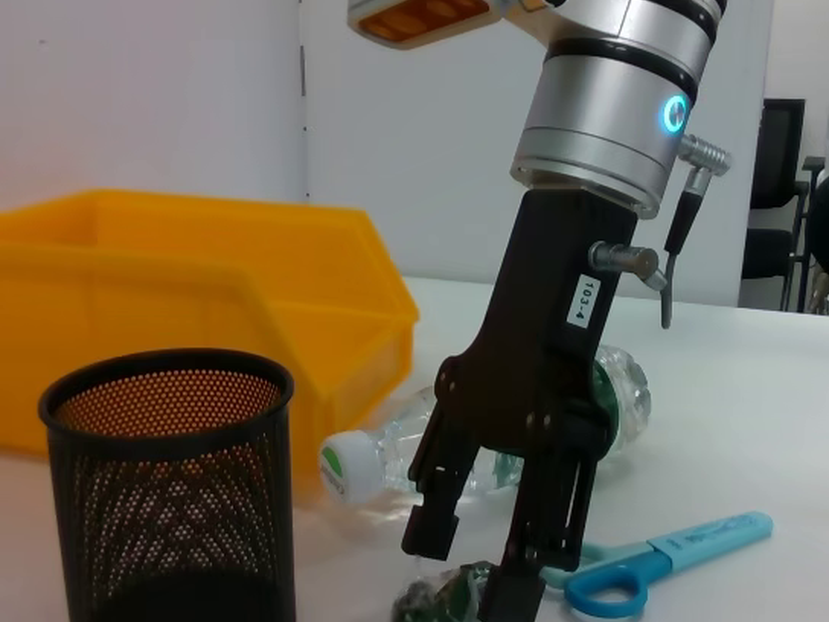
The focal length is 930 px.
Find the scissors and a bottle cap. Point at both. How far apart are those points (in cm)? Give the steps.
Scissors: pixel (631, 567), depth ≈ 39.4 cm
Bottle cap: pixel (351, 467), depth ≈ 41.5 cm
Difference across the image ≈ 12.8 cm
Depth difference = 41.5 - 39.4 = 2.1 cm
Total distance = sqrt(difference across the image^2 + depth difference^2) = sqrt(12.8^2 + 2.1^2) = 13.0 cm
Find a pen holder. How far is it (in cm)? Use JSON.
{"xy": [168, 441], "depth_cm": 28.7}
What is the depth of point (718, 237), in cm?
79.1
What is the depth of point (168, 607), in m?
0.310
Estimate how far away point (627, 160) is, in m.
0.313
